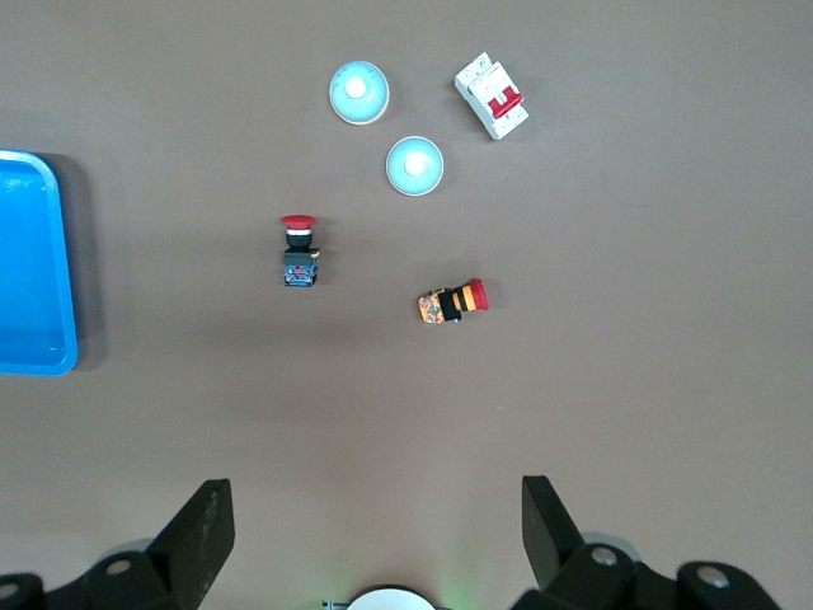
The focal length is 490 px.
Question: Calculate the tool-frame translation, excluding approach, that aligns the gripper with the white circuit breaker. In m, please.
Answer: Right by 0.09 metres / up by 0.24 metres.

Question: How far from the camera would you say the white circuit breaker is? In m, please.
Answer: Roughly 0.47 metres.

